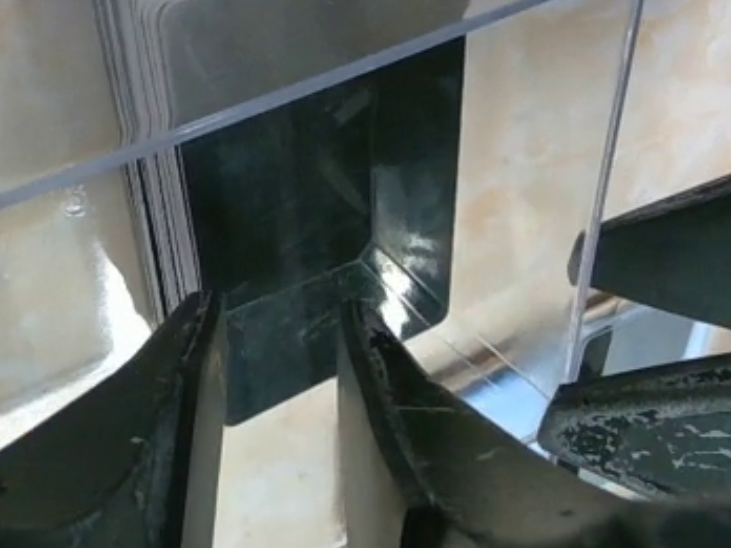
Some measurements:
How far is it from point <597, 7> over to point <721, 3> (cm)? They're about 5.0 cm apart.
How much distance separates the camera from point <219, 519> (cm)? 24.5 cm or so.
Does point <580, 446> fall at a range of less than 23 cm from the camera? Yes.
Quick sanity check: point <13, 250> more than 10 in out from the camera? No.
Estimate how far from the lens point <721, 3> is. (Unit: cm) Looks like 24.8 cm.
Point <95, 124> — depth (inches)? That's 6.2 in.
